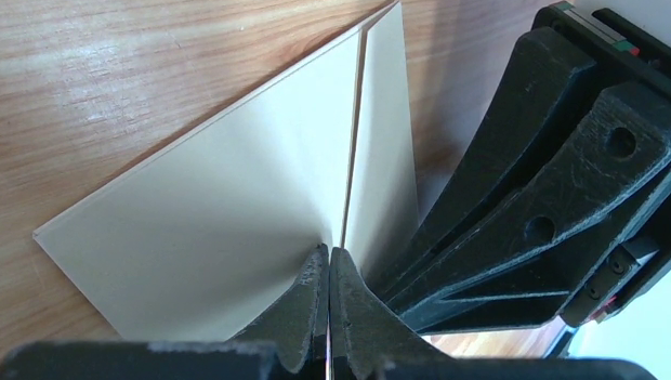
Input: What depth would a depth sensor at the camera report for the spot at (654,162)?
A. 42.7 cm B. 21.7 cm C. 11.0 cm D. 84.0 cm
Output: C. 11.0 cm
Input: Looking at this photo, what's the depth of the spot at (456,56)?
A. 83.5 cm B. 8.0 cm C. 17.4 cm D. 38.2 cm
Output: C. 17.4 cm
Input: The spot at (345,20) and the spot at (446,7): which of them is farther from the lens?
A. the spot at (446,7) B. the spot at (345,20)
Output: A. the spot at (446,7)
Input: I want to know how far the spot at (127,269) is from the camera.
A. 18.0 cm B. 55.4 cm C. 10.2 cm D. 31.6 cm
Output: C. 10.2 cm
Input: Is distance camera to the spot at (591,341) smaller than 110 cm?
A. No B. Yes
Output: B. Yes
